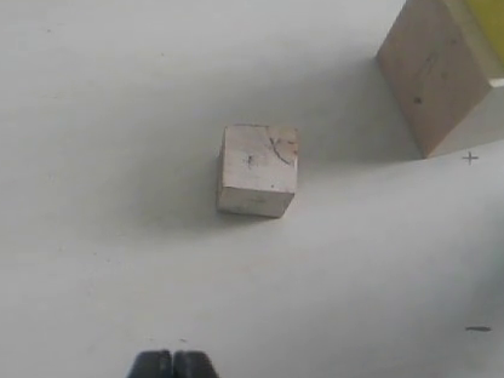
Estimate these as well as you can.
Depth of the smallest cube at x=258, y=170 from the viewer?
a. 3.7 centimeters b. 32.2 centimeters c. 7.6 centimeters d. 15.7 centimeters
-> b.
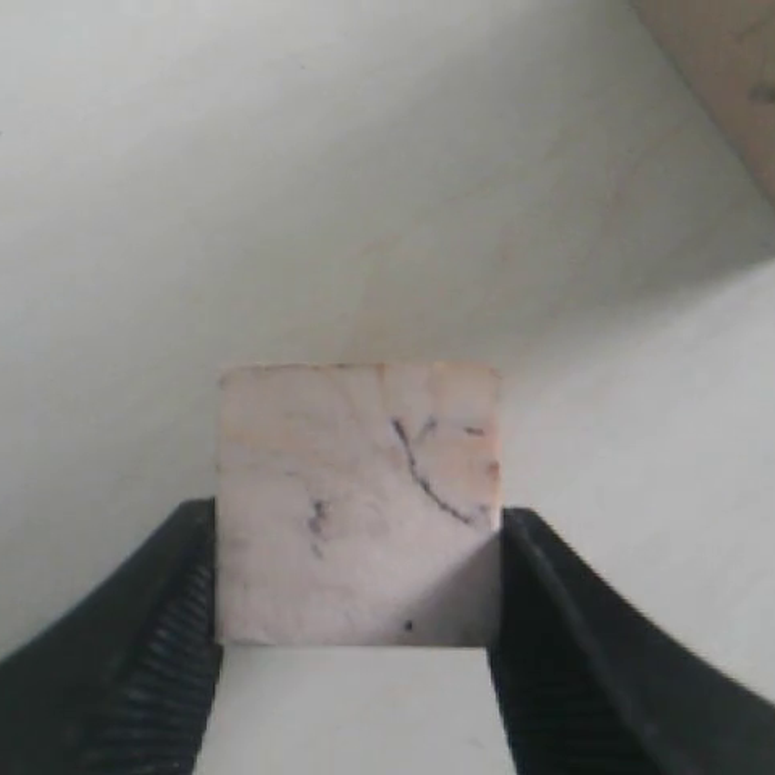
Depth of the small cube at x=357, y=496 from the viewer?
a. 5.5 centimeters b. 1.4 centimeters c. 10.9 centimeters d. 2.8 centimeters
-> c.
